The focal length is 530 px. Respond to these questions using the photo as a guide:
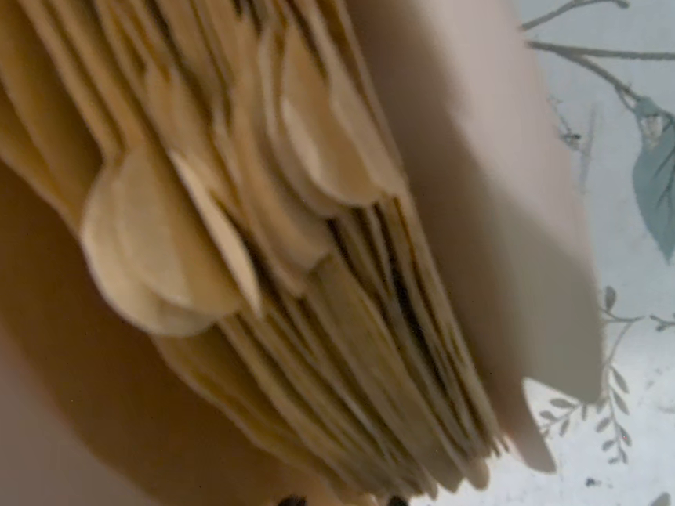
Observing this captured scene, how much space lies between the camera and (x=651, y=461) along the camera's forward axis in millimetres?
144

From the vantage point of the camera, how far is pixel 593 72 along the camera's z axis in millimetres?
139

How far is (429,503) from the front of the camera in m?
0.151

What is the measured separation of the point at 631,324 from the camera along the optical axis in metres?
0.142

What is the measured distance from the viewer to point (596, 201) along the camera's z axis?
0.141 m

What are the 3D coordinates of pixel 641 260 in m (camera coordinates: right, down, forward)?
(0.082, 0.002, 0.141)

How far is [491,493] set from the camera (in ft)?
0.488

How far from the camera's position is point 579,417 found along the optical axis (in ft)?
0.476

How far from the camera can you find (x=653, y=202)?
0.140 metres

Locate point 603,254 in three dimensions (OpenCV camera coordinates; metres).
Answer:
(0.072, 0.000, 0.142)

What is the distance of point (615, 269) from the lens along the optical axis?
14.2 cm

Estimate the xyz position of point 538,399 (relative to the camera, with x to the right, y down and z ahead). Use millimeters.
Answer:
(55, 37, 146)
